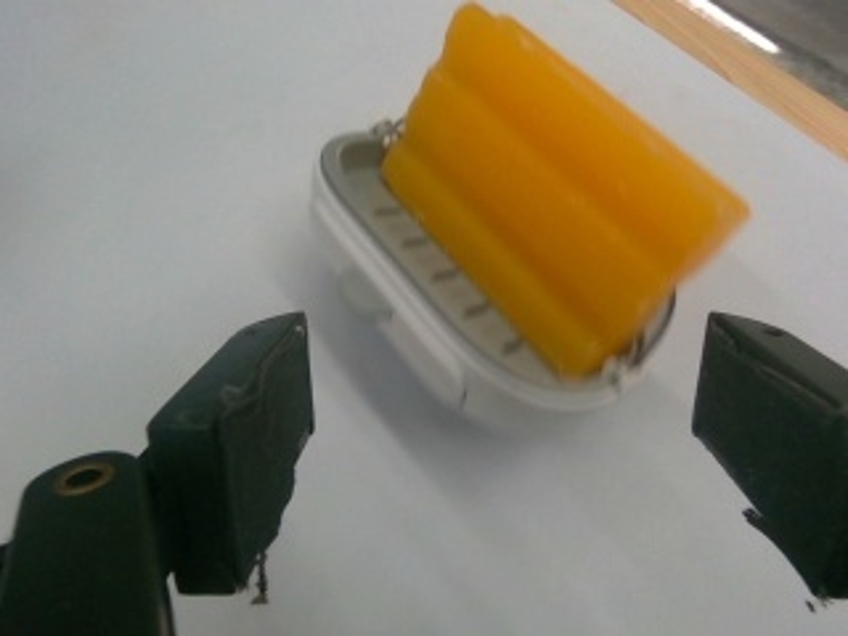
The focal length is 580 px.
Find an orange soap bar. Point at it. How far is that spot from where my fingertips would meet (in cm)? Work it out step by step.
Where the fingertips would meet: pixel (500, 351), depth: about 11.2 cm
Orange soap bar: pixel (563, 202), depth: about 16.8 cm
Forward = object depth - fingertip depth = 16.8 - 11.2 = 5.6 cm
Right of the fingertips: about 2.3 cm
Down from the fingertips: about -4.0 cm
Distance = sqrt(forward^2 + right^2 + down^2) = sqrt(5.6^2 + 2.3^2 + (-4.0)^2) = 7.3 cm
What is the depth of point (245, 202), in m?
0.252
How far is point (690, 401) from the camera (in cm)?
21.7
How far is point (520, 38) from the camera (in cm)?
17.2
